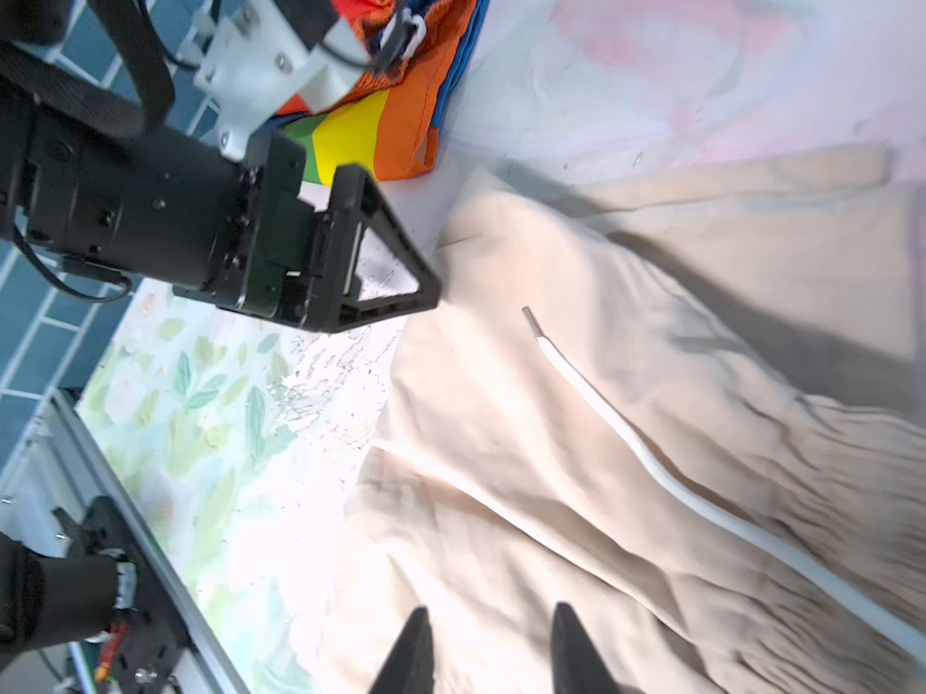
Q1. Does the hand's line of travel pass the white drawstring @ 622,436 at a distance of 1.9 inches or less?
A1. nope

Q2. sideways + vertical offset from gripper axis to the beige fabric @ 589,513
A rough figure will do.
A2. right 5 centimetres, down 5 centimetres

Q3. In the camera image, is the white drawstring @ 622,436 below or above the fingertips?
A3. above

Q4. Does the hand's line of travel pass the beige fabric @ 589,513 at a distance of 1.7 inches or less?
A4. nope

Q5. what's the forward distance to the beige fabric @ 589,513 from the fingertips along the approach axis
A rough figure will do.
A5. 8 centimetres

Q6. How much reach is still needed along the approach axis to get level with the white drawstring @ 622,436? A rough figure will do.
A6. 9 centimetres

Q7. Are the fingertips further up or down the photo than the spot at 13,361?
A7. down

